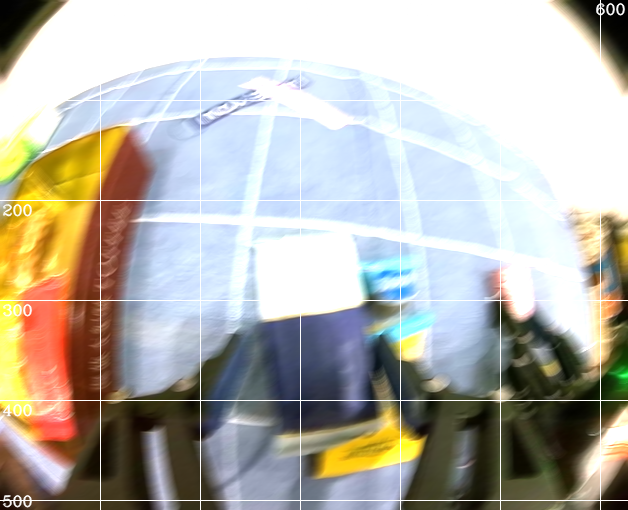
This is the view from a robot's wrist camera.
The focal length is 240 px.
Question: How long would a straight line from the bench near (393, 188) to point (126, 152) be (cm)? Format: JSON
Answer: {"result_cm": 21.1}

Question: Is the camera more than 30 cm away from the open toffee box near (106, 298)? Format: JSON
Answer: {"result": false}

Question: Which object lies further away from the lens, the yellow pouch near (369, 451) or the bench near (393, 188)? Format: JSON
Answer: {"result": "bench"}

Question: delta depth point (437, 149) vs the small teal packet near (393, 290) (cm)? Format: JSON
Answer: {"result_cm": 8.6}

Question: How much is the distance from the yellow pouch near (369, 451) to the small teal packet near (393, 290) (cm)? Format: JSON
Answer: {"result_cm": 9.7}

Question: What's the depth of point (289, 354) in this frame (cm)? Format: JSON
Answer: {"result_cm": 10.9}

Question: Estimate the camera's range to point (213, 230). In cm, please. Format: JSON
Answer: {"result_cm": 15.3}

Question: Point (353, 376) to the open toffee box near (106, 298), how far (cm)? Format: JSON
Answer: {"result_cm": 15.1}

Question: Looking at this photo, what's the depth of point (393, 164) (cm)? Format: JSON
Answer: {"result_cm": 19.5}

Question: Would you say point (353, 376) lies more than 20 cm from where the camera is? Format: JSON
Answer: {"result": false}

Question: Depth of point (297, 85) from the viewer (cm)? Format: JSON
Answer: {"result_cm": 21.9}

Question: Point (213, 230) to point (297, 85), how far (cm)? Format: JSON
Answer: {"result_cm": 20.5}

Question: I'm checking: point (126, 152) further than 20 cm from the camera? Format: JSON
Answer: {"result": false}

